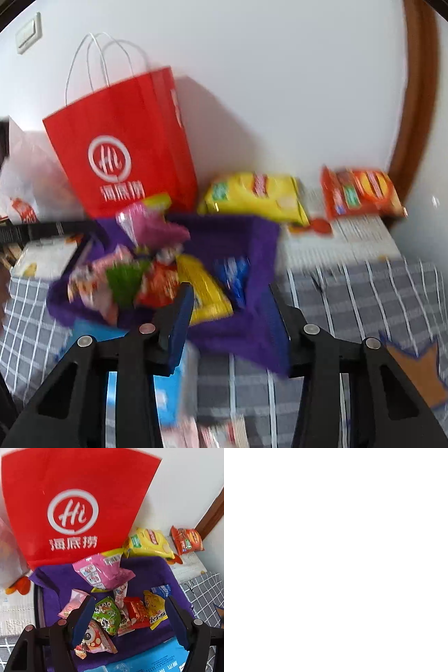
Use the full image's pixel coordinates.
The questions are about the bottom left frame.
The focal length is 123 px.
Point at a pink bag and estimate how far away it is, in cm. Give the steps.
Position in the image: (102, 572)
Endpoints: (96, 554), (112, 590)
Size in pixels = √((112 - 96)² + (590 - 554)²) = 39 px
Actual size ≈ 7.7 cm
Distance = focal length · actual size / size in pixels = 123 · 7.7 / 39 = 24.3 cm
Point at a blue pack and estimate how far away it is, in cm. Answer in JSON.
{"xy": [148, 667], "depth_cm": 14.4}
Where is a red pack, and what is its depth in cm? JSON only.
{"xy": [138, 612], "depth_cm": 22.6}
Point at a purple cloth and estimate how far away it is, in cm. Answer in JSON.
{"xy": [148, 570], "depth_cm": 33.5}
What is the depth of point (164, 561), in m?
0.35
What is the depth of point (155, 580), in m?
0.32
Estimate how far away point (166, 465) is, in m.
0.23
